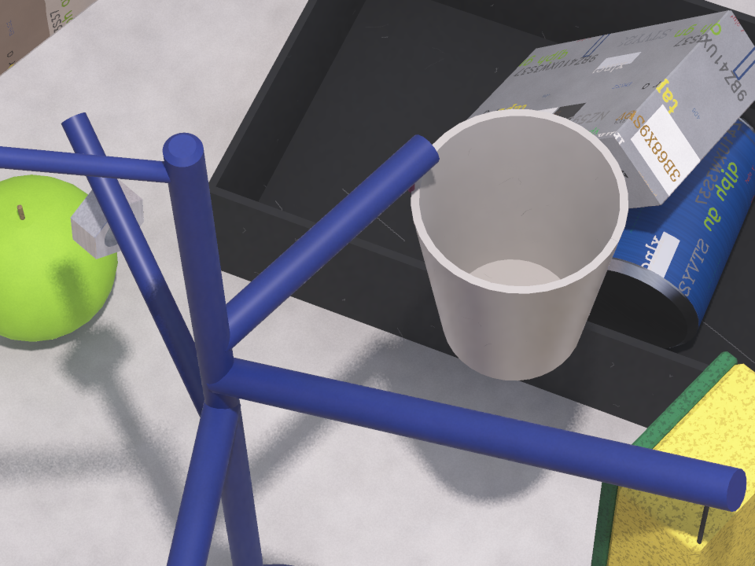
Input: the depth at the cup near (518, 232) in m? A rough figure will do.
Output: 1.0
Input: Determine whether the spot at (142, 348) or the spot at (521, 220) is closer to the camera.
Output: spot at (521, 220)
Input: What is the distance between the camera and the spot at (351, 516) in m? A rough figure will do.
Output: 1.2
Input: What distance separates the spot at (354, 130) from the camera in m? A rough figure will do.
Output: 1.3
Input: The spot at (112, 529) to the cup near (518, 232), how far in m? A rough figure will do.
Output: 0.3
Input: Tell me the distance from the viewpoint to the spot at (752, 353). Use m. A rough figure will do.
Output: 1.3
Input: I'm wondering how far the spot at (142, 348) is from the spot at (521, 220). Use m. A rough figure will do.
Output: 0.3
